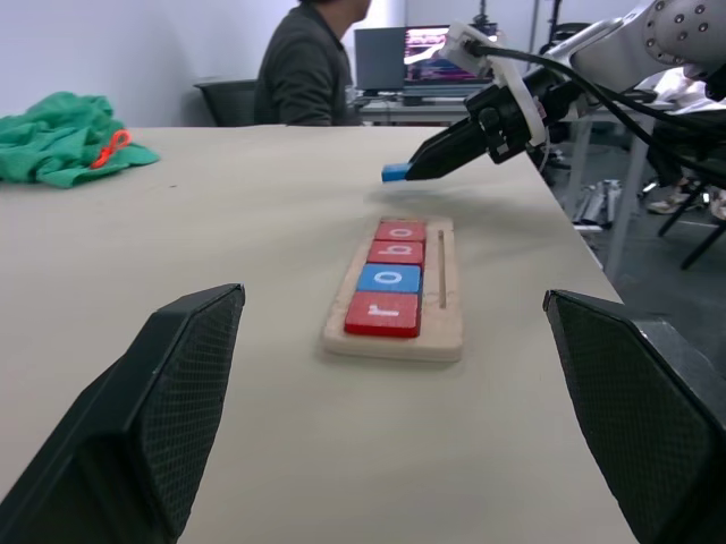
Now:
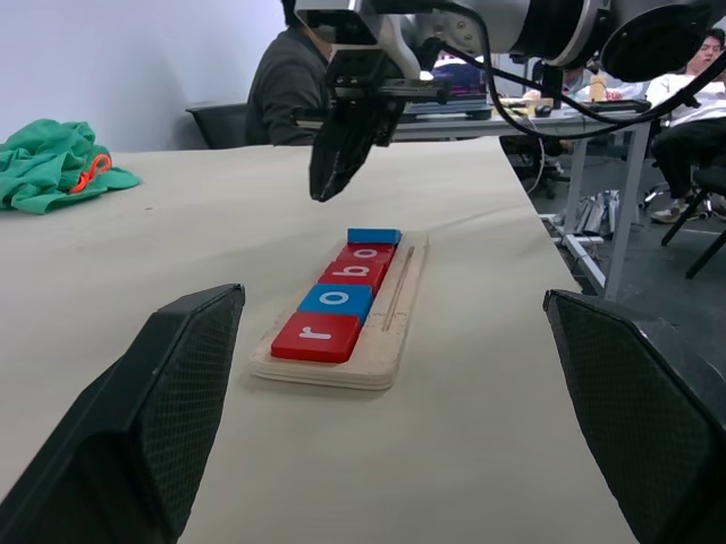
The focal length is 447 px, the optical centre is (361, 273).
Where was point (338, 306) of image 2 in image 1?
[394, 285]
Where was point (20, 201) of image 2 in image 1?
[46, 174]
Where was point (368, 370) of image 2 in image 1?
[438, 343]
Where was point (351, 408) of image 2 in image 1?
[423, 380]
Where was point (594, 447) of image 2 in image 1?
on the gripper
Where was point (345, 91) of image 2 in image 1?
moved
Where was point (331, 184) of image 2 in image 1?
moved
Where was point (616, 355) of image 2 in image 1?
on the gripper
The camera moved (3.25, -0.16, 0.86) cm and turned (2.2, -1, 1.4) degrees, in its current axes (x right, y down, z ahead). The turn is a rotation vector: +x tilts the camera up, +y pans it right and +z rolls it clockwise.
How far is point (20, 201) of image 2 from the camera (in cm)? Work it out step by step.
Same point in image 1: (46, 174)
Lens distortion: small
Corrected for the turn = (46, 174) rotated by (-2.2, 1, -1.4) degrees = (58, 200)
Parallax in x = 58 - 20 = 38 px
Pixels from centre = 58 - 361 = -303 px
Depth = (focal length * move right - pixels from centre * move ahead) / parallax = (447 * 3.25 - (-303) * 0.86) / 38 = (1452.75 - (-260.58)) / 38 = 1713.33 / 38 = 45.1 cm
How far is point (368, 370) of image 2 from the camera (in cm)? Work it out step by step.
Same point in image 1: (438, 343)
Lens distortion: small
Corrected for the turn = (438, 343) rotated by (-2.2, 1, -1.4) degrees = (449, 359)
Parallax in x = 449 - 368 = 81 px
Pixels from centre = 449 - 361 = 88 px
Depth = (focal length * move right - pixels from centre * move ahead) / parallax = (447 * 3.25 - 88 * 0.86) / 81 = (1452.75 - 75.68) / 81 = 1377.07 / 81 = 17.0 cm
